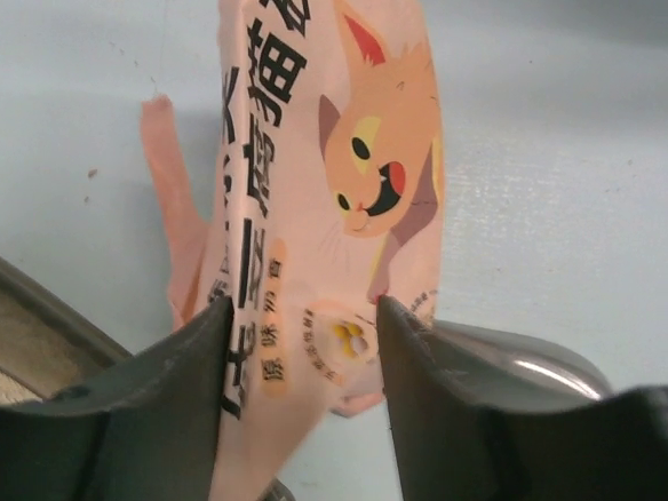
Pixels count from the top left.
Query: How much more must the gripper move forward for its fingers to be level with the bag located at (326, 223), in centimeters?
Result: approximately 4.1 cm
Query: Relative to the gripper, how far over to the left or right is the bag, in centimeters?
Result: 0.8 cm right
